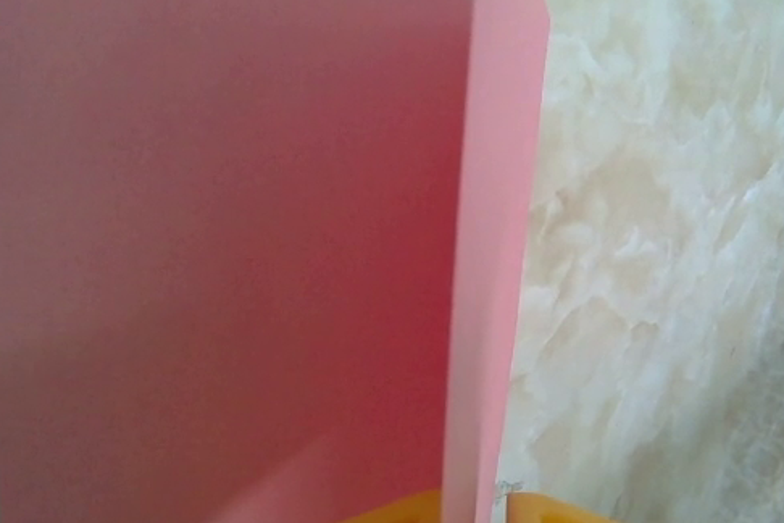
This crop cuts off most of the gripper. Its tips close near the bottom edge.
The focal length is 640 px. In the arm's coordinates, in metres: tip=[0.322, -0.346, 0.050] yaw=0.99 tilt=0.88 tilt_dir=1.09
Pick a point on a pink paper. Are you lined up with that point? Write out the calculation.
Pink paper: at (512, 21)
Where the gripper would land, going straight down: (344, 439)
Error right in the picture ≈ 0.041 m
Error up in the picture ≈ 0.069 m
Picture right, in the arm's axes = (cos(yaw), sin(yaw)) = (cos(0.99), sin(0.99)) = (0.549, 0.836)
Picture up, in the arm's axes = (-sin(yaw), cos(yaw)) = (-0.836, 0.549)
Move = error right × picture right + error up × picture up = 0.041 × (0.549, 0.836) + 0.069 × (-0.836, 0.549) = (-0.035, 0.072) m
Target = tip + move = (0.322, -0.346) + (-0.035, 0.072) = (0.287, -0.274) m
Length of the move = √((-0.035)² + 0.072²) = 0.080 m
Lined up (within 0.02 m)? 0.080 ≥ 0.02, so no
